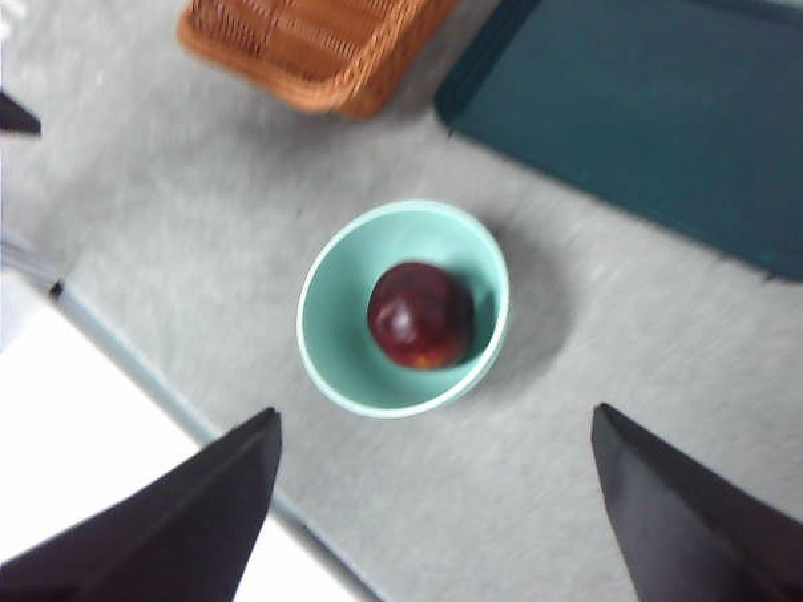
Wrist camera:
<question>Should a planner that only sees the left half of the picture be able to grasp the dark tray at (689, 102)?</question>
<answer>no</answer>
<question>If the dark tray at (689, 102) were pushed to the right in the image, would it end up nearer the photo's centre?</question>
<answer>no</answer>
